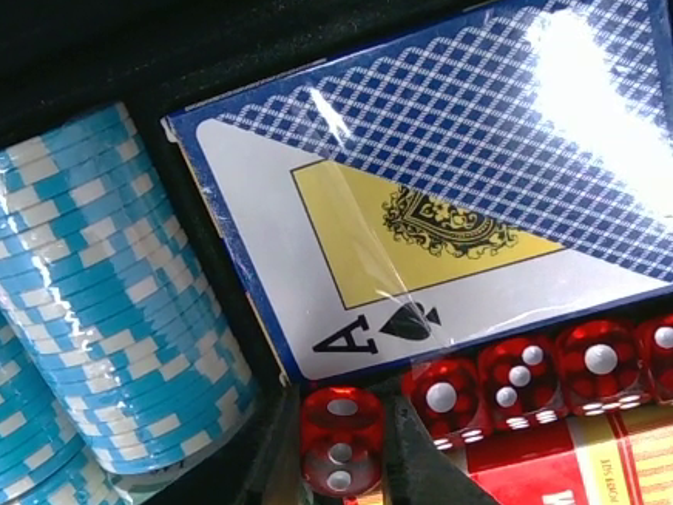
Straight-line range from the fingertips to the small red die @ (341, 413): 0.009 m.
